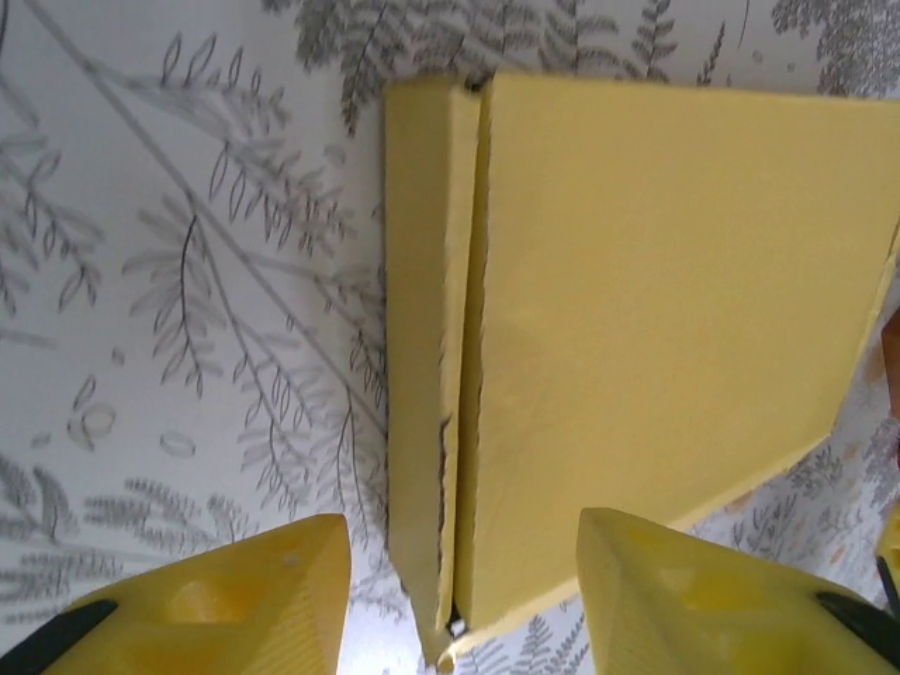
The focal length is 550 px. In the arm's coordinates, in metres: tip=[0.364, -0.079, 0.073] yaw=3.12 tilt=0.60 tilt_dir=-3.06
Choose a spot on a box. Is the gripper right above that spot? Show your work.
Box: pixel (663, 322)
Spot straight below the gripper: (334, 404)
Error right in the picture ≈ 0.075 m
Error up in the picture ≈ 0.017 m
Picture right, in the arm's axes = (cos(yaw), sin(yaw)) = (cos(3.12), sin(3.12)) = (-1.000, 0.022)
Picture up, in the arm's axes = (-sin(yaw), cos(yaw)) = (-0.022, -1.000)
Move = error right · picture right + error up · picture up = 0.075 · (-1.000, 0.022) + 0.017 · (-0.022, -1.000) = (-0.075, -0.015) m
Target = tip + move = (0.364, -0.079) + (-0.075, -0.015) = (0.289, -0.094) m
Length of the move = √((-0.075)² + (-0.015)²) = 0.076 m
Lined up (within 0.02 m)? 0.076 ≥ 0.02, so no
